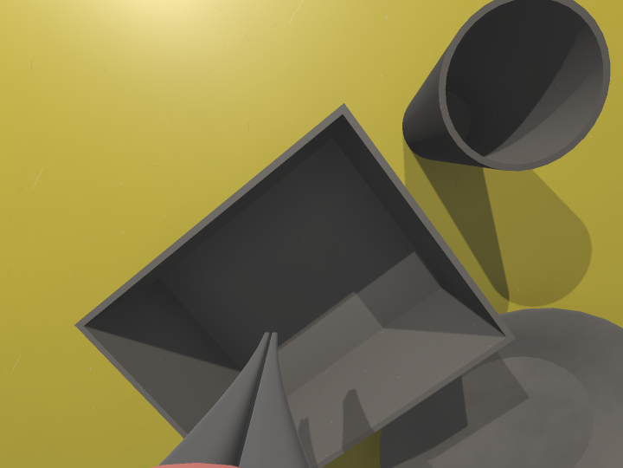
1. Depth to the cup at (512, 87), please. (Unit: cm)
18.3 centimeters
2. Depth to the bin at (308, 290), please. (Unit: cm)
25.1 centimeters
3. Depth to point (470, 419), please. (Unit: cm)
26.8 centimeters
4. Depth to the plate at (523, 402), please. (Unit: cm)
26.5 centimeters
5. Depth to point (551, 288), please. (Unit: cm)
25.2 centimeters
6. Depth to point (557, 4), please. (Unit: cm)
13.2 centimeters
